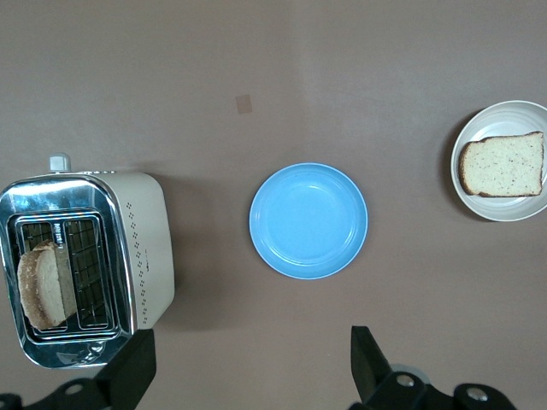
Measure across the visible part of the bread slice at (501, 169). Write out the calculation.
Real size ≈ 10.2 cm
Edge pixels: (500, 136), (503, 196)
Size in the image = sqrt((503 - 500)^2 + (196 - 136)^2) = 60 px
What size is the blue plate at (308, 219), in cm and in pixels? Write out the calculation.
Real size ≈ 19.9 cm
Edge pixels: (249, 221), (367, 221)
Size in the image = 367 - 249 = 118 px
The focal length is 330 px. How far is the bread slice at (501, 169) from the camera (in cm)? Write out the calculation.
Depth = focal length * real size / size in the image = 330 * 10.2 / 60 = 56.1 cm
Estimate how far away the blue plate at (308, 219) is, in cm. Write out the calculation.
Depth = focal length * real size / size in the image = 330 * 19.9 / 118 = 55.7 cm
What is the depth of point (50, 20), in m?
0.54
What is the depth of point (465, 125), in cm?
56.0
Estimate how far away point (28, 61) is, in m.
0.55
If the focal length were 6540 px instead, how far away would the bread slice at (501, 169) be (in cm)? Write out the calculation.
Depth = focal length * real size / size in the image = 6540 * 10.2 / 60 = 1111.8 cm
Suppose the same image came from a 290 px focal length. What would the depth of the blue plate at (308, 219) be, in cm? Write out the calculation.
Depth = focal length * real size / size in the image = 290 * 19.9 / 118 = 48.9 cm
